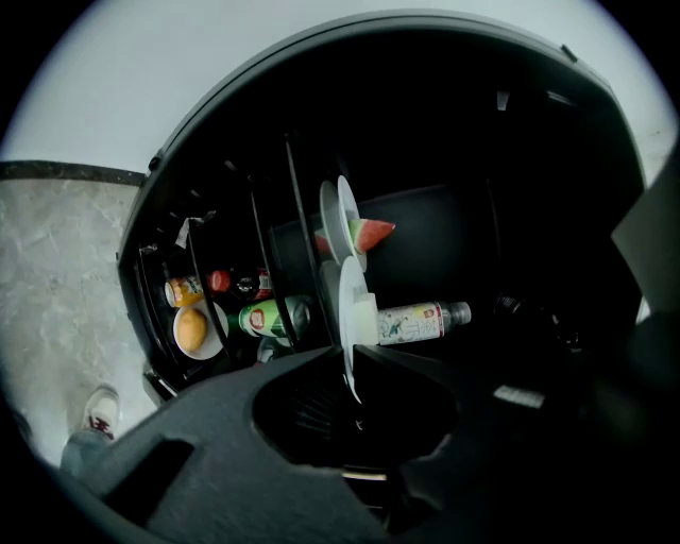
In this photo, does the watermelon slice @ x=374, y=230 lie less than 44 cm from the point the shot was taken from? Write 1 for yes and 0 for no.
1
